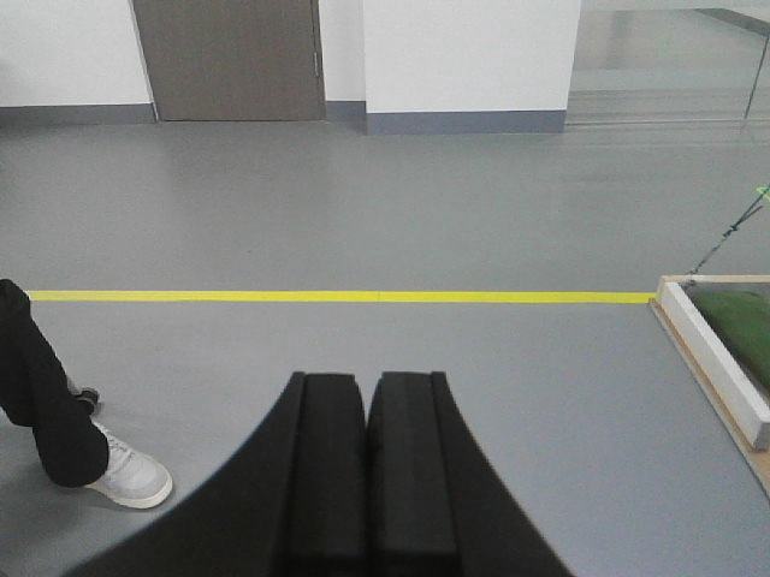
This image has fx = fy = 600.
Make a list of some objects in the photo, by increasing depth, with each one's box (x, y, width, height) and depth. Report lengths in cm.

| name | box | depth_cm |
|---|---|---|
| white sneaker | [85, 422, 88, 86] | 113.7 |
| white wooden frame box | [651, 275, 119, 221] | 121.2 |
| green artificial turf | [691, 290, 79, 105] | 142.4 |
| brown door | [134, 0, 191, 120] | 309.3 |

